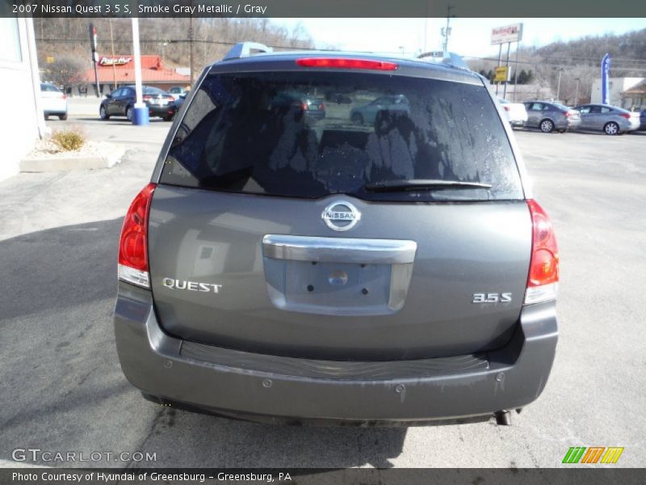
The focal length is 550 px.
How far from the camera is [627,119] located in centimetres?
2753

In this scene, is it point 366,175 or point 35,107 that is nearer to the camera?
point 366,175

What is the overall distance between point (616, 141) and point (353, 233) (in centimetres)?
2495

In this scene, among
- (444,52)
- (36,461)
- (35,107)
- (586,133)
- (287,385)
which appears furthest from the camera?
(586,133)

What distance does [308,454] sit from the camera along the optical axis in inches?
108

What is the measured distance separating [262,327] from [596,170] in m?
13.6

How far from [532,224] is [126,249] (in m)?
1.77

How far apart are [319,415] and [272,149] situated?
112 cm

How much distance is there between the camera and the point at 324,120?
2486mm

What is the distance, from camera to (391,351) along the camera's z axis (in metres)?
2.29

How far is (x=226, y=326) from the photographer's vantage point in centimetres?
231

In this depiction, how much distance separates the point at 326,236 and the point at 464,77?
106 cm

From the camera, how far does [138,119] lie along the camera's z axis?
2331cm

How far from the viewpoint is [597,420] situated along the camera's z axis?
3.08 meters

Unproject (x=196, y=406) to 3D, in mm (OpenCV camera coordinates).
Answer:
(-538, 696, 2332)

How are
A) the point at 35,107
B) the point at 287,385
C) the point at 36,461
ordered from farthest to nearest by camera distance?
the point at 35,107, the point at 36,461, the point at 287,385

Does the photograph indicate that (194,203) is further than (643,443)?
No

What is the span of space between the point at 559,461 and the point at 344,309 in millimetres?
1457

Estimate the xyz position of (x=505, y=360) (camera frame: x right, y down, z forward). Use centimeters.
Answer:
(77, 50, 231)

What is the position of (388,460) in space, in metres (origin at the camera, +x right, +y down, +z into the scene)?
(0.33, 1.08, 2.72)

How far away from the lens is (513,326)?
234 centimetres

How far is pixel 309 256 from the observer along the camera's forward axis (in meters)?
2.17

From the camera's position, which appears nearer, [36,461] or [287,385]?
[287,385]
